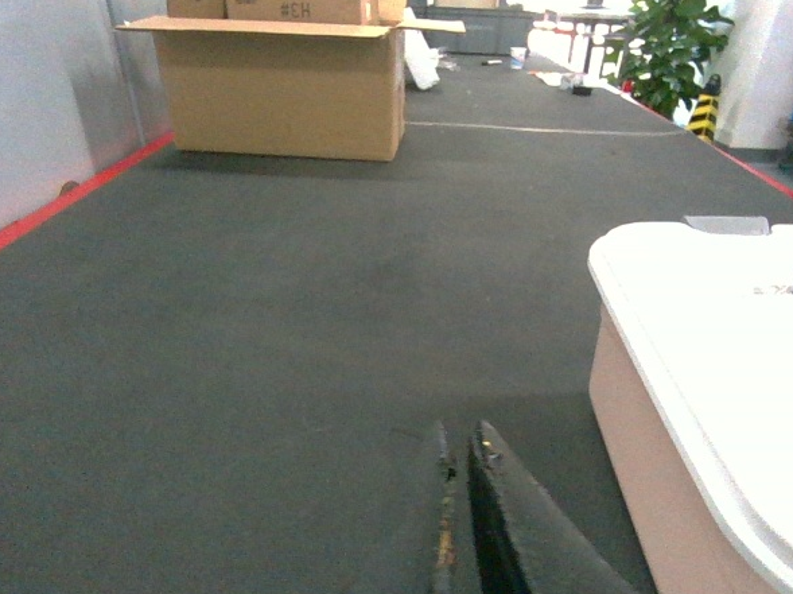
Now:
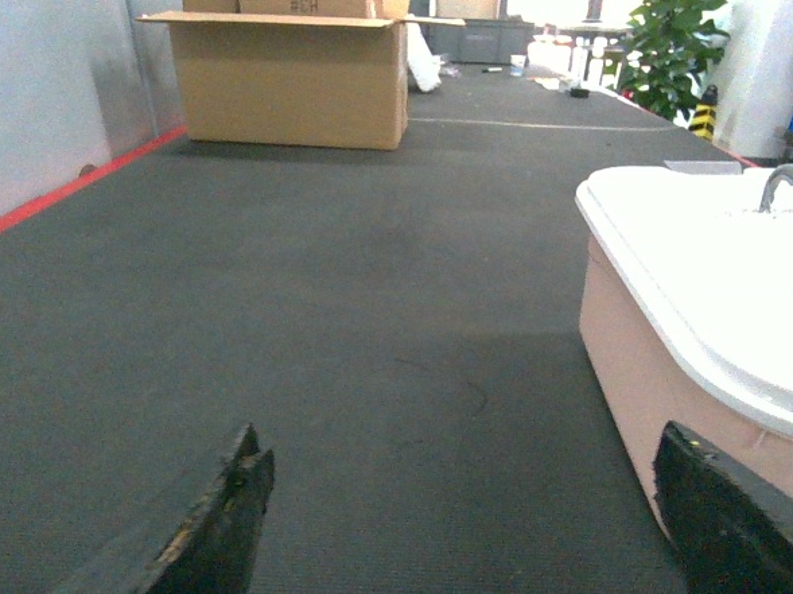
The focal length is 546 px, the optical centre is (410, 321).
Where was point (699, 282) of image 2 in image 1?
[736, 405]
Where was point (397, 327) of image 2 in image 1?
[393, 387]
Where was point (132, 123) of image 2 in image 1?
[116, 134]
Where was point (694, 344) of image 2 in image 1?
[735, 501]
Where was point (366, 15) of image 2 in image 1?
[361, 21]
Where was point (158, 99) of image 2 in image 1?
[143, 106]
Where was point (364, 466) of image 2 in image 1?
[356, 572]
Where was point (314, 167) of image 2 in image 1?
[306, 183]
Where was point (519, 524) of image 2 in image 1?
out of view
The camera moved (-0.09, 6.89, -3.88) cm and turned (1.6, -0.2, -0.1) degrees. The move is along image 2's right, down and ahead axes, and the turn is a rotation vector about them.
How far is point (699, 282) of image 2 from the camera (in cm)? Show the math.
In image 1: (736, 405)
Lens distortion: small
Corrected for the turn = (736, 405) rotated by (-1.6, 0.2, 0.1) degrees = (740, 421)
Disparity in y = 421 - 282 = 139 px
Pixels from centre = 421 - 321 = 100 px
Depth = (focal length * move down - pixels from centre * move ahead) / disparity = (546 * 6.89 - 100 * (-3.88)) / 139 = (3761.94 - (-388)) / 139 = 4149.94 / 139 = 29.9 cm
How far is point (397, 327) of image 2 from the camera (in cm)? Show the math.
In image 1: (393, 387)
Lens distortion: small
Corrected for the turn = (393, 387) rotated by (-1.6, 0.2, 0.1) degrees = (395, 402)
Disparity in y = 402 - 327 = 75 px
Pixels from centre = 402 - 321 = 81 px
Depth = (focal length * move down - pixels from centre * move ahead) / disparity = (546 * 6.89 - 81 * (-3.88)) / 75 = (3761.94 - (-314.28)) / 75 = 4076.22 / 75 = 54.3 cm
